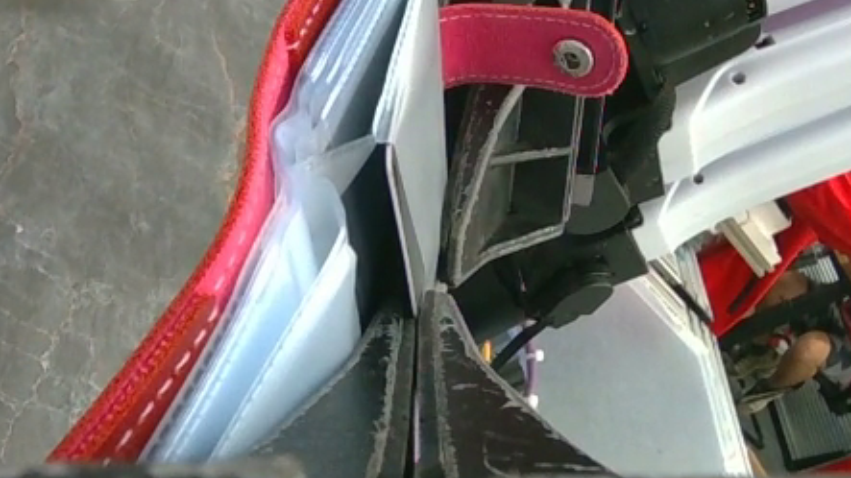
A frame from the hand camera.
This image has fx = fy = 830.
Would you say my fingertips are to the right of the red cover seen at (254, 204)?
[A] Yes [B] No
A
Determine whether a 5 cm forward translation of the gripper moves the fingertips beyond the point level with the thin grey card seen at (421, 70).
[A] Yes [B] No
A
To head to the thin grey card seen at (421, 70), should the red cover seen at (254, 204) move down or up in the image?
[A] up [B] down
A
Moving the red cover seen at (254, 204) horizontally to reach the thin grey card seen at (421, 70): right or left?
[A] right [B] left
A
